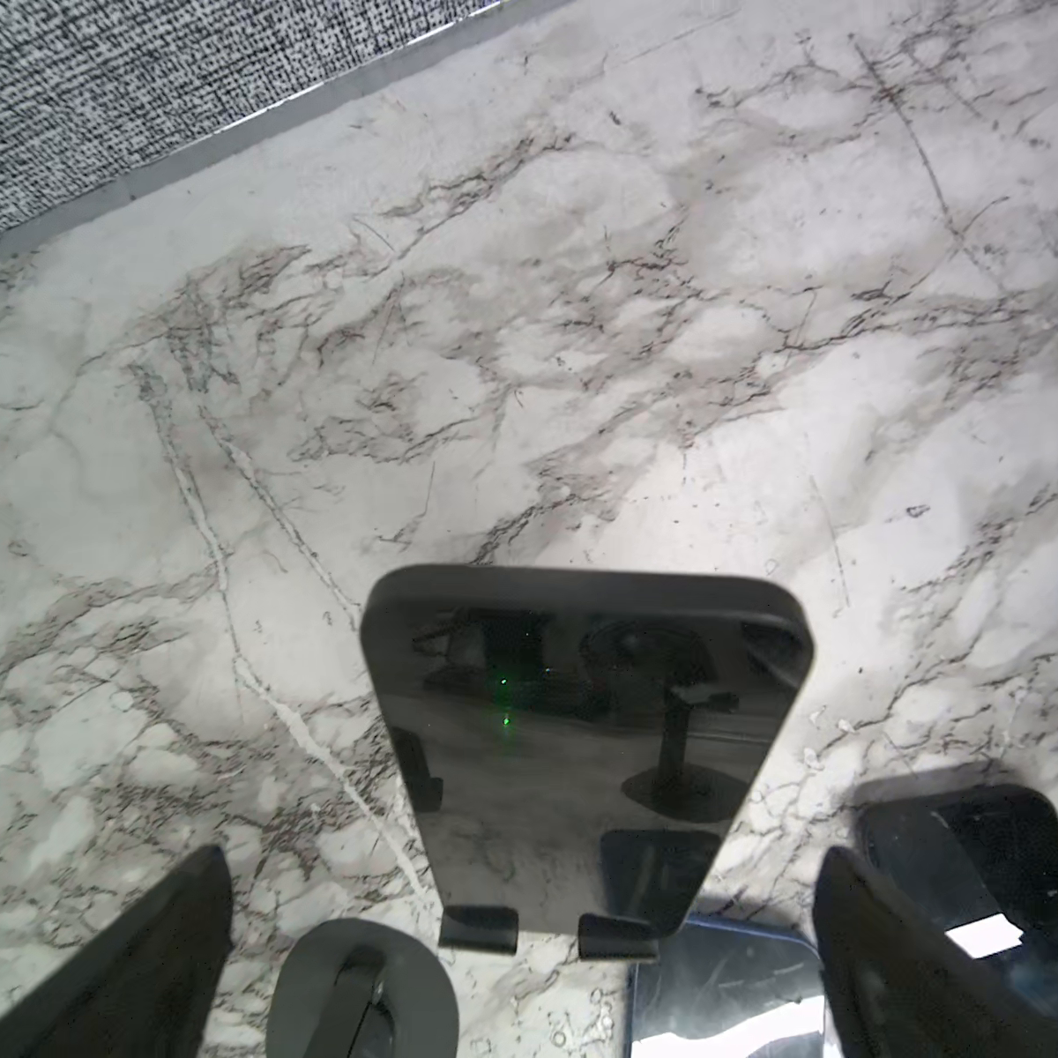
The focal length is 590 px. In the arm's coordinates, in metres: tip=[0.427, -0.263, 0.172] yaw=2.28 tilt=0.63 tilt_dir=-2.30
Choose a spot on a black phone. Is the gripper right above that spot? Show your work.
Black phone: at (581, 723)
Where the gripper would land: (523, 820)
Gap right in the picture ≈ 0.012 m
Gap up in the picture ≈ 0.021 m
Picture right, in the arm's axes = (cos(yaw), sin(yaw)) = (cos(2.28), sin(2.28)) = (-0.651, 0.759)
Picture up, in the arm's axes = (-sin(yaw), cos(yaw)) = (-0.759, -0.651)
Move = gap right × picture right + gap up × picture up = 0.012 × (-0.651, 0.759) + 0.021 × (-0.759, -0.651) = (-0.024, -0.005) m
Target = tip + move = (0.427, -0.263) + (-0.024, -0.005) = (0.403, -0.268) m
Length of the move = √((-0.024)² + (-0.005)²) = 0.025 m
Lined up (within 0.02 m)? 0.025 ≥ 0.02, so no
